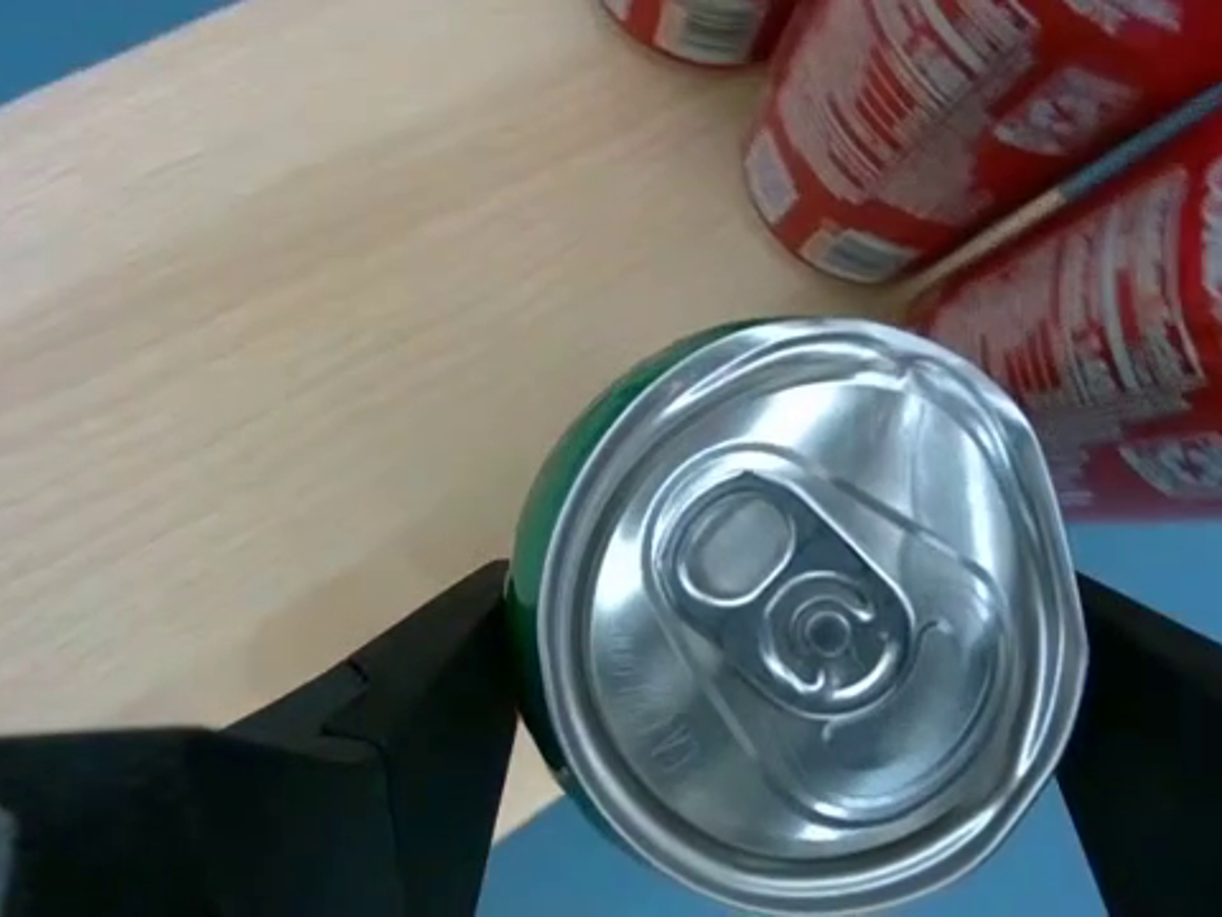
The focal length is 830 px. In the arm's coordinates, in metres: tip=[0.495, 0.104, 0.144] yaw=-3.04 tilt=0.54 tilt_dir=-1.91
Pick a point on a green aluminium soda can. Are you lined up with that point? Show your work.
Green aluminium soda can: pixel (790, 589)
Where the gripper would land: (786, 605)
Offset right in the image ≈ -0.011 m
Offset up in the image ≈ 0.002 m
Image right, in the arm's axes = (cos(yaw), sin(yaw)) = (cos(-3.04), sin(-3.04)) = (-0.995, -0.101)
Image up, in the arm's axes = (-sin(yaw), cos(yaw)) = (0.101, -0.995)
Move = offset right * image right + offset up * image up = -0.011 * (-0.995, -0.101) + 0.002 * (0.101, -0.995) = (0.011, -0.001) m
New position = tip + move = (0.495, 0.104) + (0.011, -0.001) = (0.506, 0.103) m
Length of the move = sqrt(0.011^2 + (-0.001)^2) = 0.011 m
Lined up (within 0.02 m)? 0.011 < 0.02, so yes
